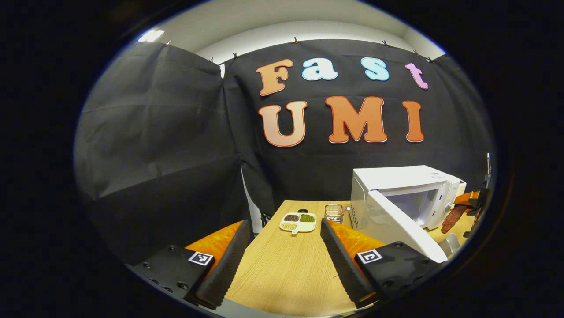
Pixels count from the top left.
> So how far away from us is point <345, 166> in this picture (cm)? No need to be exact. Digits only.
80
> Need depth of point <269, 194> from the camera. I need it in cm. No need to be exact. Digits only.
113
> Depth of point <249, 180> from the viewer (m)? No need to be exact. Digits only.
1.09
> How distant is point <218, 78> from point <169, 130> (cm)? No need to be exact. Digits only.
76
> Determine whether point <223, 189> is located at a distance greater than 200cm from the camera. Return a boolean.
False
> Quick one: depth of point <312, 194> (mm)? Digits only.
937
